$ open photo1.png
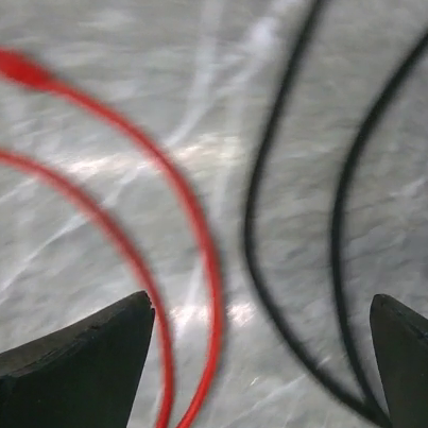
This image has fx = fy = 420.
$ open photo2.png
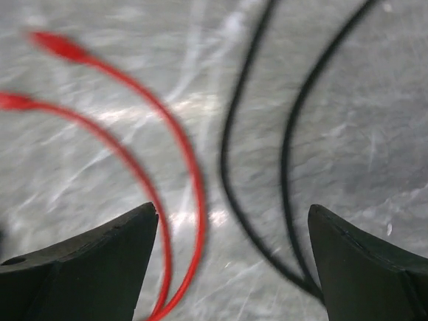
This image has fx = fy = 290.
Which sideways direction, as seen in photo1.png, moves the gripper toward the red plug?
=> left
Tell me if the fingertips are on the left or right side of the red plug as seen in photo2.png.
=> right
